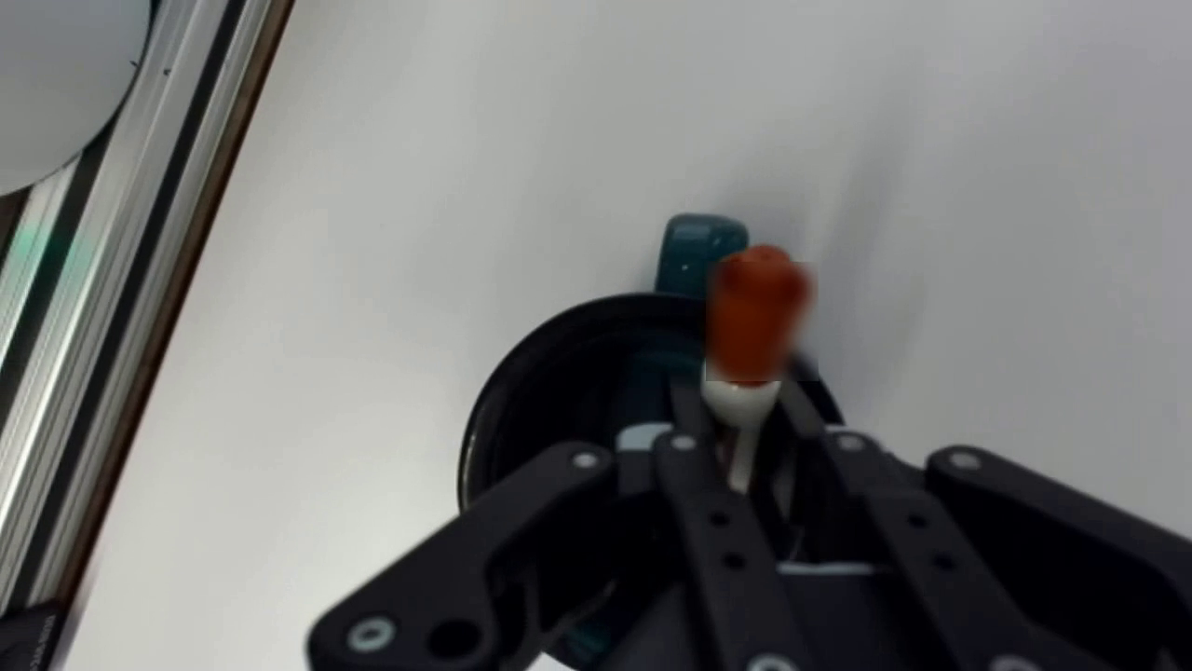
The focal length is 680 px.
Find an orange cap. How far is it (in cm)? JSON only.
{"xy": [764, 287], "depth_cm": 14.3}
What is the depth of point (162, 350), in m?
0.29
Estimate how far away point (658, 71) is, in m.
0.28
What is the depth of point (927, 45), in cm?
27.4
